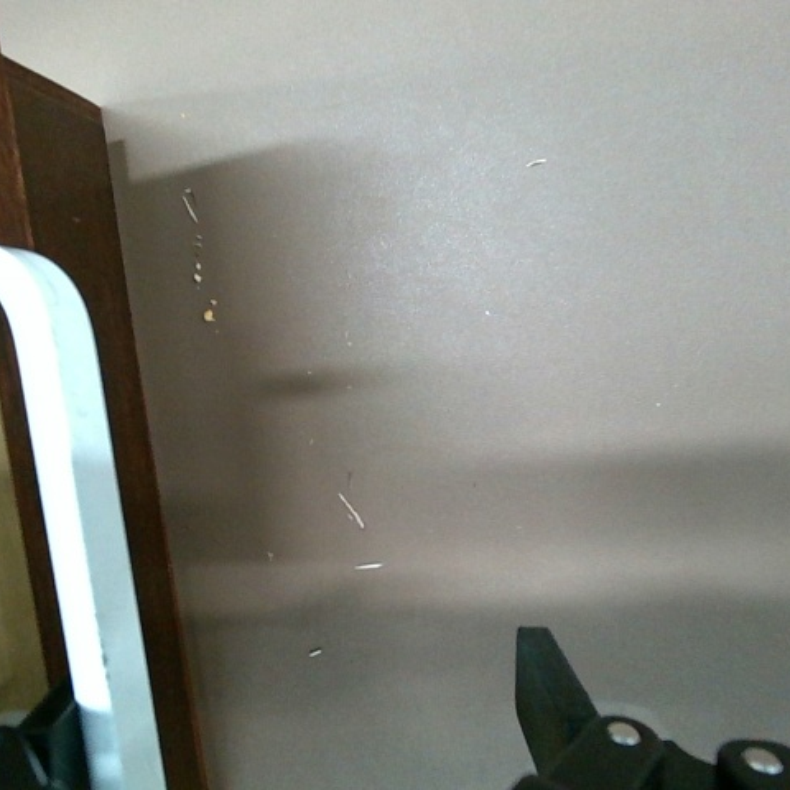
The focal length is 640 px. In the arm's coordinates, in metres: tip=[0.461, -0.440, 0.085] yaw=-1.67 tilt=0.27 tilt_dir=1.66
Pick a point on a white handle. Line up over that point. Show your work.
White handle: pixel (40, 297)
Where the gripper would land: (406, 524)
Offset right in the image ≈ -0.032 m
Offset up in the image ≈ 0.087 m
Image right, in the arm's axes = (cos(yaw), sin(yaw)) = (cos(-1.67), sin(-1.67)) = (-0.099, -0.995)
Image up, in the arm's axes = (-sin(yaw), cos(yaw)) = (0.995, -0.099)
Move = offset right × image right + offset up × image up = -0.032 × (-0.099, -0.995) + 0.087 × (0.995, -0.099) = (0.090, 0.023) m
New position = tip + move = (0.461, -0.440) + (0.090, 0.023) = (0.551, -0.417) m
Distance to move = √(0.090² + 0.023²) = 0.093 m
Already lined up (within 0.02 m)? 0.093 ≥ 0.02, so no
